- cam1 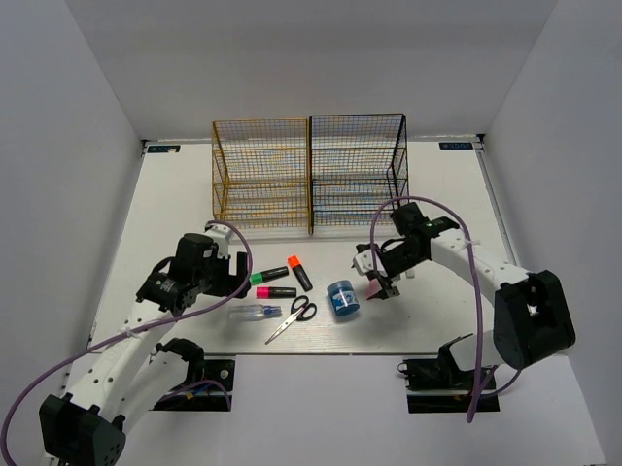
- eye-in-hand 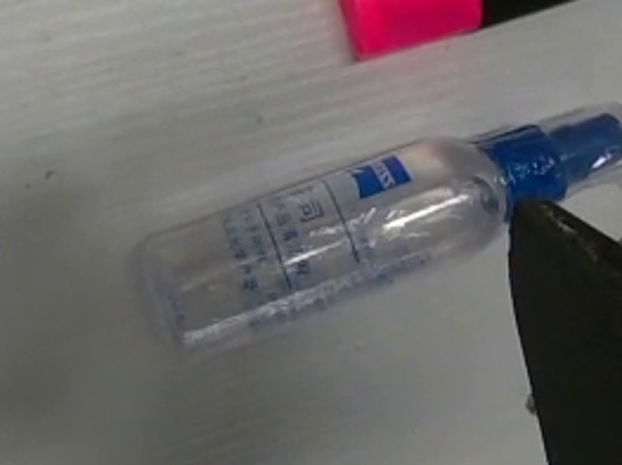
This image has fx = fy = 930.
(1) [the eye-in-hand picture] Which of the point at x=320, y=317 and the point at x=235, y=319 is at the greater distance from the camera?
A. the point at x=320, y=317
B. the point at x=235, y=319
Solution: A
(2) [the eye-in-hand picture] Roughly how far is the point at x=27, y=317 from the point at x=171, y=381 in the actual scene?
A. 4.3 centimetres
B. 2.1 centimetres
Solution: A
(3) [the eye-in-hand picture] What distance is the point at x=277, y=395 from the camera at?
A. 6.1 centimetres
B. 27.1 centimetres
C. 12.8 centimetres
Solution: B
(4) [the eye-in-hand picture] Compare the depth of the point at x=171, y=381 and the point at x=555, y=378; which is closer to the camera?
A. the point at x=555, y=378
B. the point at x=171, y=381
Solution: A
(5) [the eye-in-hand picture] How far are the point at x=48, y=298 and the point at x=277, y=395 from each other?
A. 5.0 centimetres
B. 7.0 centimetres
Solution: B
